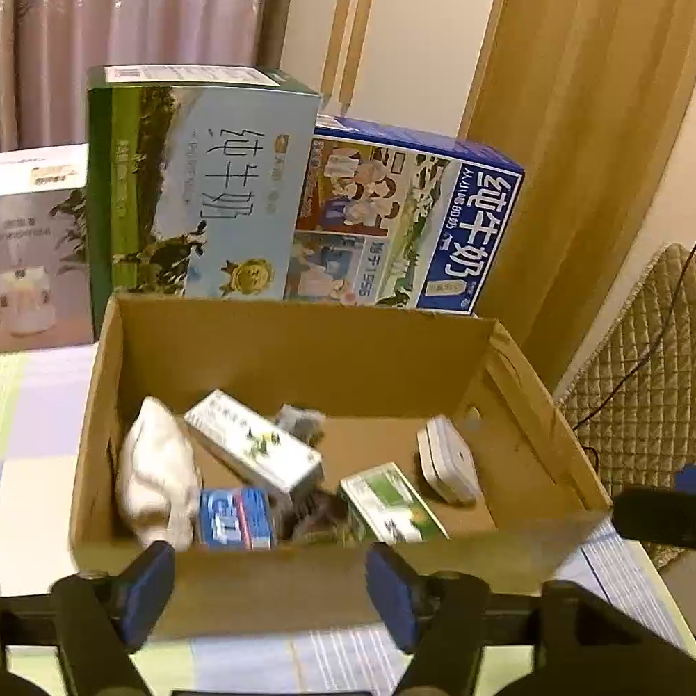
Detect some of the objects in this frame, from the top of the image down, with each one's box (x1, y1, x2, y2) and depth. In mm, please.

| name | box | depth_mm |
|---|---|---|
| green milk carton box | [87, 65, 319, 330] | 415 |
| blue milk carton box | [286, 115, 524, 314] | 538 |
| open cardboard box | [70, 296, 609, 637] | 456 |
| white rectangular box | [184, 390, 323, 501] | 385 |
| white plastic object | [116, 396, 201, 551] | 336 |
| white plastic object | [417, 416, 483, 505] | 403 |
| green white box | [340, 462, 448, 544] | 390 |
| blue small box | [198, 487, 275, 550] | 364 |

